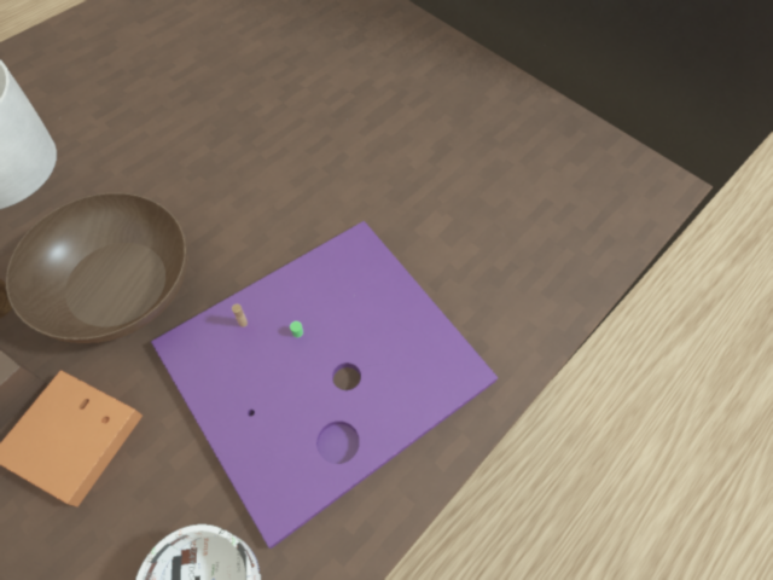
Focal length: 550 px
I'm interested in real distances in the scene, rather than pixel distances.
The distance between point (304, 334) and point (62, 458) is 20.3 centimeters.
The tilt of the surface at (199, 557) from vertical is 90°.
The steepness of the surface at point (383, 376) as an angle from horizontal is 0°.
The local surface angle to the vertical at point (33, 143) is 2°.
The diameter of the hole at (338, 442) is 3.4 centimeters.
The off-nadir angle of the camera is 29°.
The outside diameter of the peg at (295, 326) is 0.9 centimeters.
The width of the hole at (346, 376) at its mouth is 2.4 centimeters.
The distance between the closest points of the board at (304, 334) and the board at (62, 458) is 3.4 centimeters.
